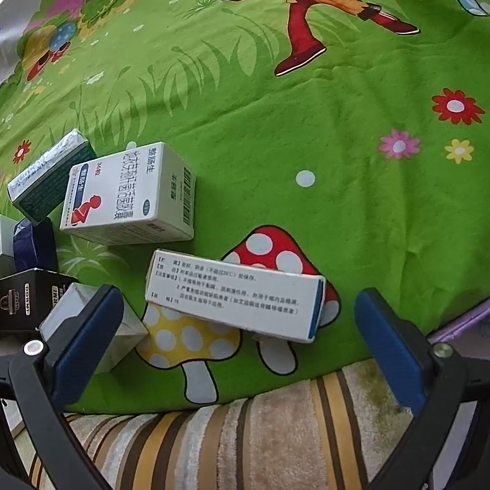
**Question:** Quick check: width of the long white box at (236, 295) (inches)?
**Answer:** 1.0in

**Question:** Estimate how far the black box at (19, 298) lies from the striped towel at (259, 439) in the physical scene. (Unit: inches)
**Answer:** 6.3in

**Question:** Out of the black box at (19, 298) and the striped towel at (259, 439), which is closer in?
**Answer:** the striped towel

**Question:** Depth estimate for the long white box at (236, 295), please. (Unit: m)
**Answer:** 0.107m

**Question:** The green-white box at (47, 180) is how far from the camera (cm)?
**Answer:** 16.5cm

